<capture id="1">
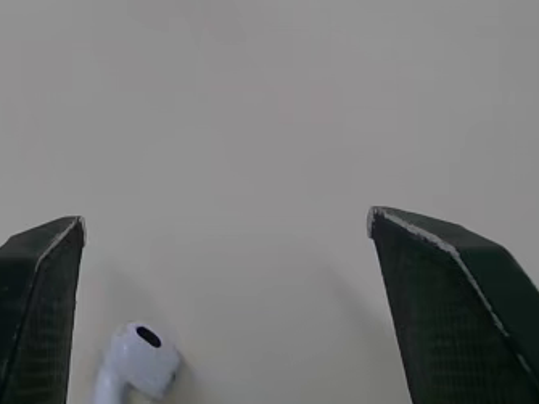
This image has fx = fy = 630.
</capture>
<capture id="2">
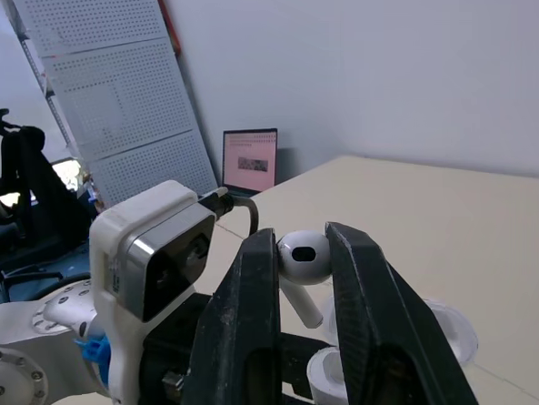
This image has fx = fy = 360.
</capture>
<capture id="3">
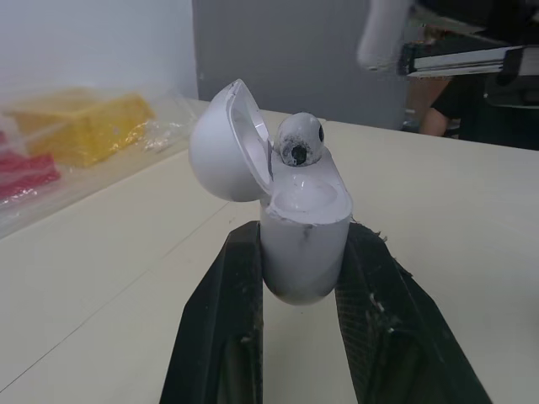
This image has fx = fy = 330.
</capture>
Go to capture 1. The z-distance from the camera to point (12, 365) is 61 mm.
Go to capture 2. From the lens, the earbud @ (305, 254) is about 100 mm away.
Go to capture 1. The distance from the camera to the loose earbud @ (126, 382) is 133 mm.
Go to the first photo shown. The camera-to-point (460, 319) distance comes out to 76 mm.
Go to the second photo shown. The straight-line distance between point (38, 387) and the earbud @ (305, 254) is 173 mm.
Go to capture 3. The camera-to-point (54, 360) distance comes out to 174 mm.
